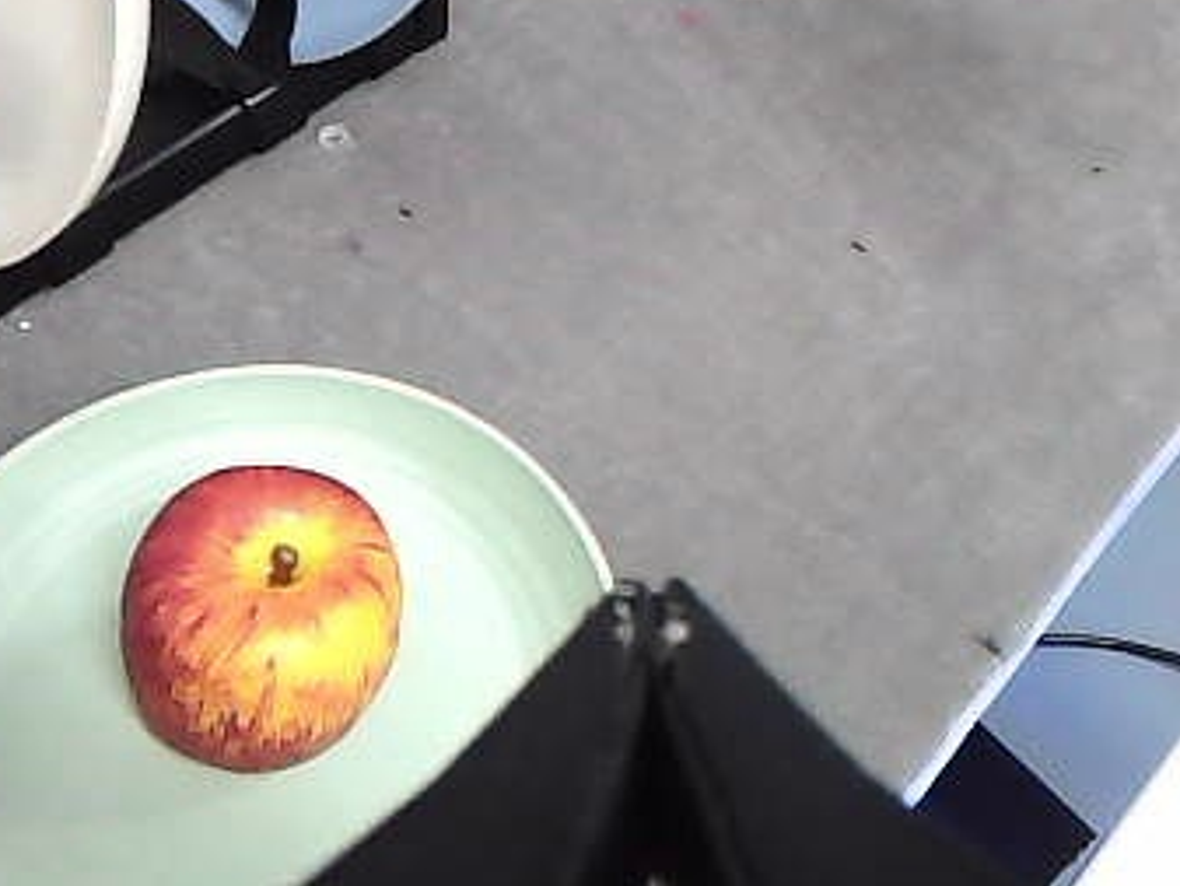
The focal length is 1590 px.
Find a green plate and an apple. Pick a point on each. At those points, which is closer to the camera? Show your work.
Green plate: at (33, 698), depth ≈ 43.3 cm
Apple: at (264, 614), depth ≈ 39.2 cm
Depths: 39.2 < 43.3
Closer: apple
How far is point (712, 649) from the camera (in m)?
0.116
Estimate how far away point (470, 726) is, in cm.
44.2
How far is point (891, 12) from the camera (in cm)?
66.4
